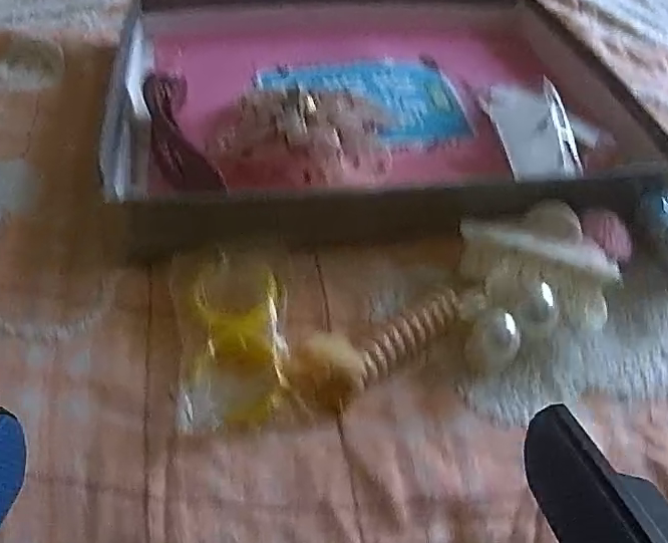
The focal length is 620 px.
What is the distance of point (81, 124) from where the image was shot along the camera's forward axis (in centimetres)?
33.5

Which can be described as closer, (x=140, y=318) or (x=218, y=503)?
(x=218, y=503)

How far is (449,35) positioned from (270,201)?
0.264 metres

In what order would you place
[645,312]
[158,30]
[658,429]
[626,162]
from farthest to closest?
[158,30] → [626,162] → [645,312] → [658,429]

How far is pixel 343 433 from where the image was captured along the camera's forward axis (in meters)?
0.234

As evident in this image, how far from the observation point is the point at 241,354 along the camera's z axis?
0.241 metres

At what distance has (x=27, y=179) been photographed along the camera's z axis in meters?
0.301

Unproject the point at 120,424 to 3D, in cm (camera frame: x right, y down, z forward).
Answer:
(-8.1, 6.0, 22.4)

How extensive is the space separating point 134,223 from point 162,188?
0.058 meters

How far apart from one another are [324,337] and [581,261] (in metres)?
0.116

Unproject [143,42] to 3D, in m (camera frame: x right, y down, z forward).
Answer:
(-0.129, -0.158, 0.390)

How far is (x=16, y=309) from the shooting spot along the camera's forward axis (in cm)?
24.6

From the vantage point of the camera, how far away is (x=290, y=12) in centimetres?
41.9

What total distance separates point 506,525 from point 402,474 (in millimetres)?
46

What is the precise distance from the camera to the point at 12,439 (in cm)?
10.1

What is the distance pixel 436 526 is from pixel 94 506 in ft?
0.416

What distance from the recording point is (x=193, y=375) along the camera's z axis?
23.6 cm

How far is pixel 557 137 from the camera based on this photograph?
0.323 m

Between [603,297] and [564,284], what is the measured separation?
0.051 metres

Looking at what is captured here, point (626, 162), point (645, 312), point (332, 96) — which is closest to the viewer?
point (645, 312)

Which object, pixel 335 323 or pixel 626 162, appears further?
pixel 626 162

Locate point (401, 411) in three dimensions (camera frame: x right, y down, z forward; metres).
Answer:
(0.028, 0.056, 0.242)

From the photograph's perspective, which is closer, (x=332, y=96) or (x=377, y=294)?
(x=377, y=294)
